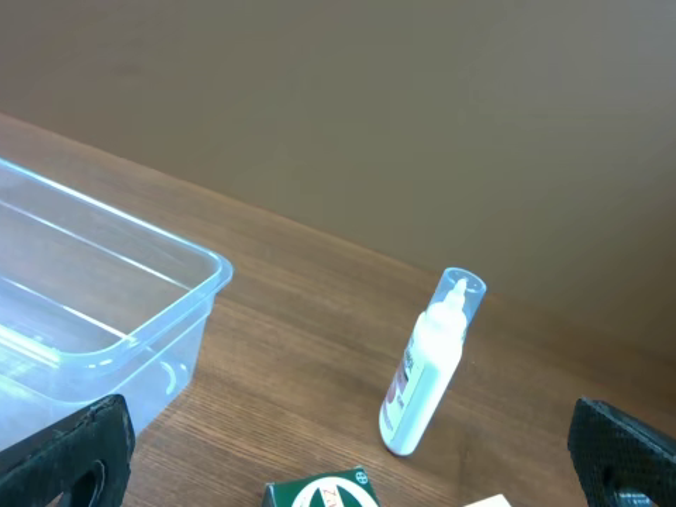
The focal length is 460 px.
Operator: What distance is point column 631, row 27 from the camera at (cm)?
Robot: 45.5 centimeters.
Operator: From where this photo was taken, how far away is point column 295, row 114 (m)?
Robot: 0.584 meters.
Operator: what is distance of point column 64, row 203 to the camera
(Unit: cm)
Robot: 32.9 centimeters.
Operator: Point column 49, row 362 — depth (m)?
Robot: 0.202 meters.
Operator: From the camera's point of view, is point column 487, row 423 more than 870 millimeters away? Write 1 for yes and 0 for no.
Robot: 0
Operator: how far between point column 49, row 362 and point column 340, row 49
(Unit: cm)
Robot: 46.0 centimeters.
